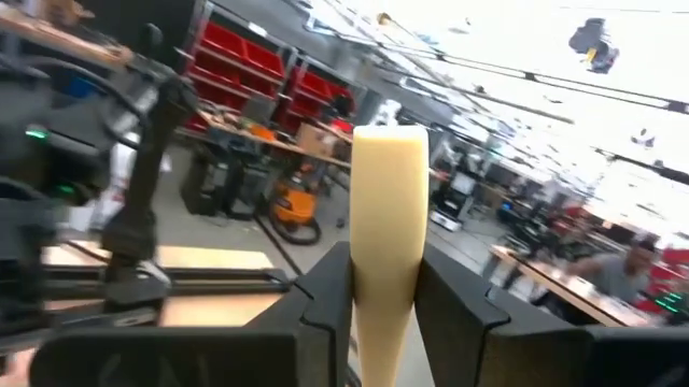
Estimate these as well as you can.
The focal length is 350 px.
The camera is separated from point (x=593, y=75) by 4.20 m.
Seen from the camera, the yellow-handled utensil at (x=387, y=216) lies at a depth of 0.08 m.
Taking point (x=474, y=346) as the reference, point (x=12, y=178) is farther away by 0.14 m.
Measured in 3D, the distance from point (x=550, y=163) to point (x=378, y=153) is 6.03 m.
